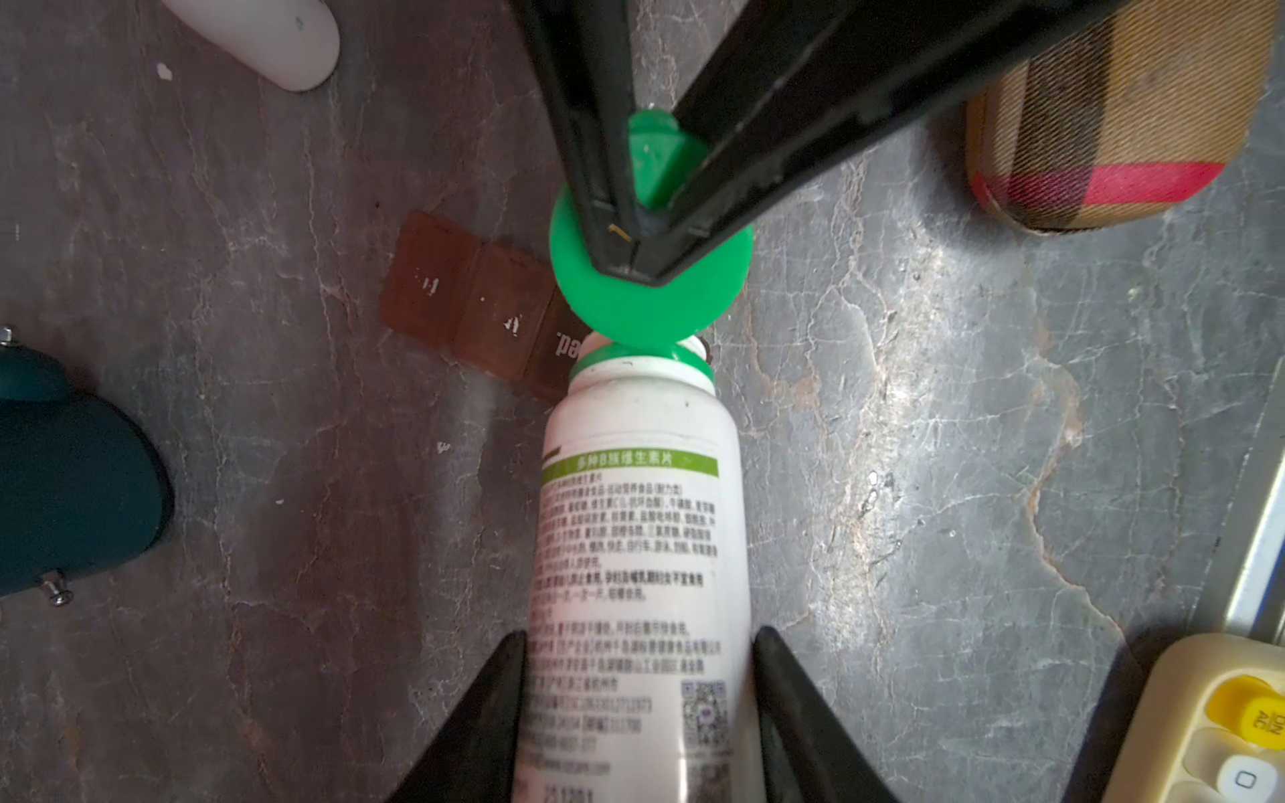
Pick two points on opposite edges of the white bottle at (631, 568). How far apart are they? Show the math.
Real size ≈ 4.2 cm
Edge pixels: (536, 568), (747, 568)
Size in pixels = 747 − 536 = 211 px
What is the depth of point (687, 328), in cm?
9.9
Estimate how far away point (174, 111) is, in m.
0.18
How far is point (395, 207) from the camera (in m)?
0.18
